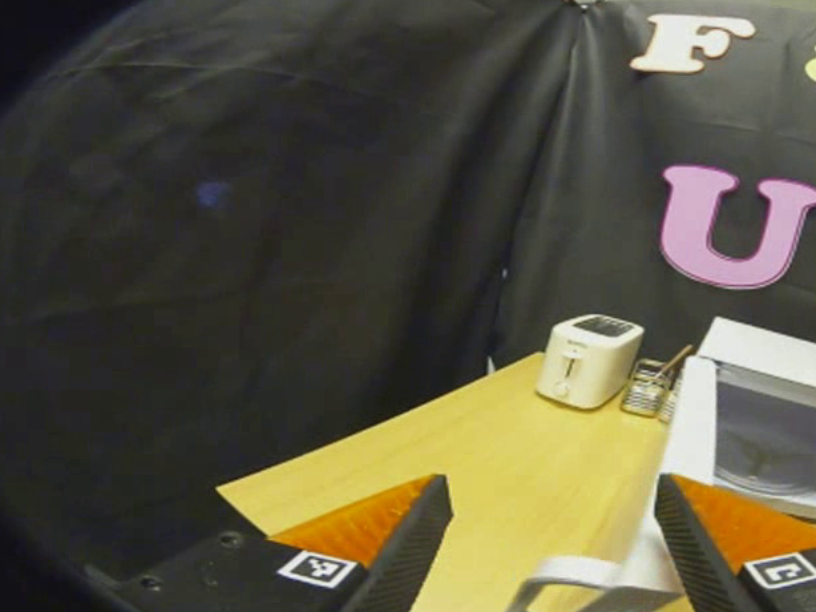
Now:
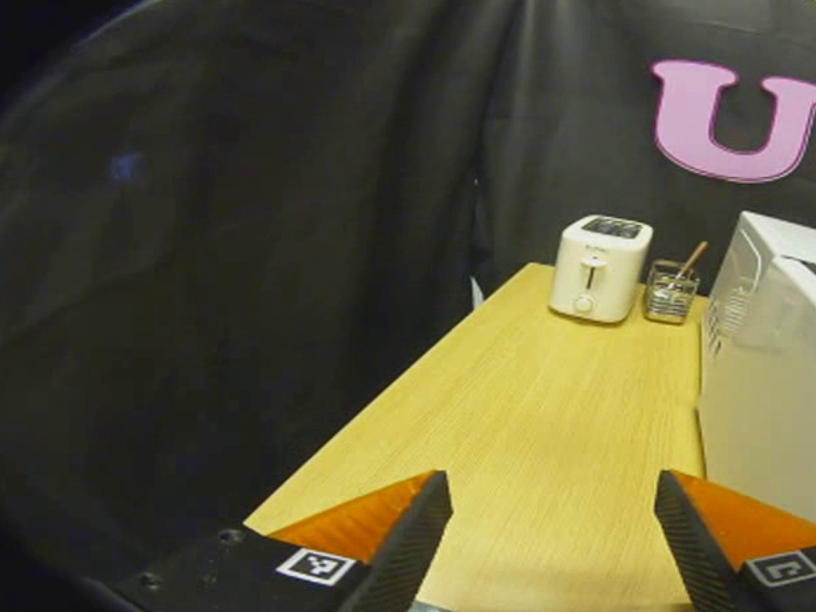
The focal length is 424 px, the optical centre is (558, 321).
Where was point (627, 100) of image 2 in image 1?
[639, 205]
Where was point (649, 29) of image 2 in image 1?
[665, 131]
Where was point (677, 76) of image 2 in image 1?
[684, 182]
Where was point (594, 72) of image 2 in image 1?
[610, 183]
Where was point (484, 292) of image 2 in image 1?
[495, 369]
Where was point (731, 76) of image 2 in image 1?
[731, 181]
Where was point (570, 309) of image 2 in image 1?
[551, 393]
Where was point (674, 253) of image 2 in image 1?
[660, 354]
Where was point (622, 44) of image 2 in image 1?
[641, 148]
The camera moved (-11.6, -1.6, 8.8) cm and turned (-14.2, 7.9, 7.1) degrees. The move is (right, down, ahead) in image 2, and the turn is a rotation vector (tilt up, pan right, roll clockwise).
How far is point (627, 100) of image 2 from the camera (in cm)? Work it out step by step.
Match in image 1: (639, 205)
Lens distortion: too large to triangulate
Depth ≈ 64.4 cm
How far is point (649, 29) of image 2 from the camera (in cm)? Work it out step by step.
Match in image 1: (665, 131)
Lens distortion: too large to triangulate
Depth ≈ 56.7 cm
